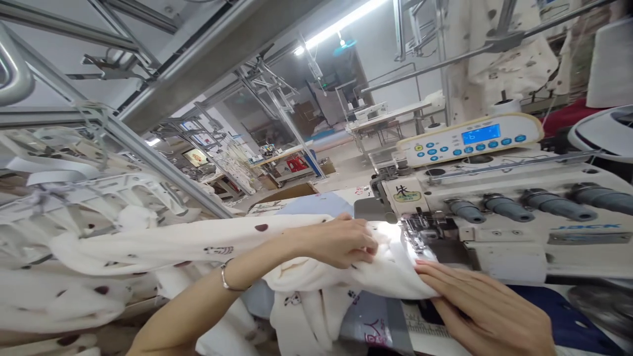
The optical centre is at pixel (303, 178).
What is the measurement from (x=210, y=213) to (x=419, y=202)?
0.81 meters

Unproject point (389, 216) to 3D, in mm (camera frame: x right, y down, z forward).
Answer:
(130, 77, 235)

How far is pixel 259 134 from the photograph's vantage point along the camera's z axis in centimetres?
778.4

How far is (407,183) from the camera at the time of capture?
0.21 meters

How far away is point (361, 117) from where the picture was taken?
2157mm

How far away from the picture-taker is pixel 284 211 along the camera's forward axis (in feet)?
2.33

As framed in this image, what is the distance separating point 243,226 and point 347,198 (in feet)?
1.44

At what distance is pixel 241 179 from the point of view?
10.162 ft

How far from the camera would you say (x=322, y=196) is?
27.81 inches

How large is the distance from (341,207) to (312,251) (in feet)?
1.46

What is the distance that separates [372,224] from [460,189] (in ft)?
0.47

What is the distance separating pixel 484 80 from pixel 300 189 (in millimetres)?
1200

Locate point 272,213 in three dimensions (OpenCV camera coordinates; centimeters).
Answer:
(-14.8, 22.0, 74.6)

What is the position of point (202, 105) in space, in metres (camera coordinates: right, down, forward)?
(-1.483, -1.446, 2.296)

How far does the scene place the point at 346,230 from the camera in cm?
20.5

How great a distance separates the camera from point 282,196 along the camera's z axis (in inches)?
48.41

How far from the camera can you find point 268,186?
2.92 meters

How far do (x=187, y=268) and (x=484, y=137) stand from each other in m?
0.61
